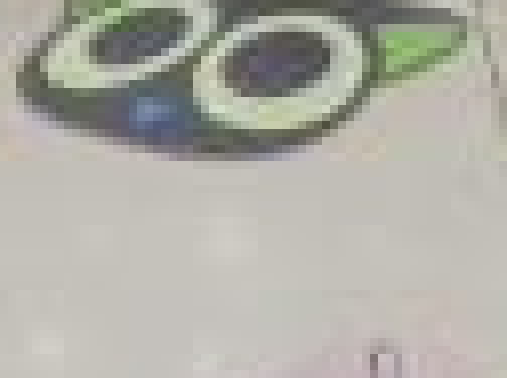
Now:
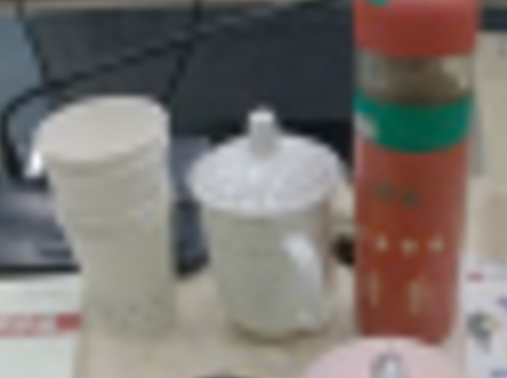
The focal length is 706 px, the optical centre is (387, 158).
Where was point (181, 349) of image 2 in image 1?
out of view
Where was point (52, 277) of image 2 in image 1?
out of view
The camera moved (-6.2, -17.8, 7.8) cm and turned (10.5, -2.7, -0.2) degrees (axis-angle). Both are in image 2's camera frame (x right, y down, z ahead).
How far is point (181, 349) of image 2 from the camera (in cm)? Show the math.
Match in image 1: out of view, so can't triangulate
Estimated depth ~ 41.8 cm
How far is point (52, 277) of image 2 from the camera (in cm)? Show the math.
Match in image 1: out of view, so can't triangulate
Estimated depth ~ 46.0 cm
